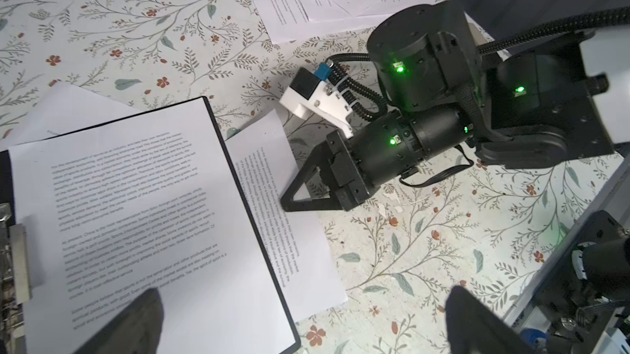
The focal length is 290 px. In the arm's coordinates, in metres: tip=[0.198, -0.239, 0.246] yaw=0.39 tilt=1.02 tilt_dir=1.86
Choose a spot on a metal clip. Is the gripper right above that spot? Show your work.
Metal clip: pixel (14, 255)
Where the gripper would land: (264, 321)
Error right in the picture ~ -0.229 m
Error up in the picture ~ 0.049 m
Picture right, in the arm's axes = (cos(yaw), sin(yaw)) = (cos(0.39), sin(0.39)) = (0.925, 0.380)
Picture up, in the arm's axes = (-sin(yaw), cos(yaw)) = (-0.380, 0.925)
Move = error right * picture right + error up * picture up = -0.229 * (0.925, 0.380) + 0.049 * (-0.380, 0.925) = (-0.230, -0.042) m
Target = tip + move = (0.198, -0.239) + (-0.230, -0.042) = (-0.032, -0.281) m
Distance to move = sqrt((-0.230)**2 + (-0.042)**2) = 0.234 m
Lined up (within 0.02 m)? 0.234 >= 0.02, so no
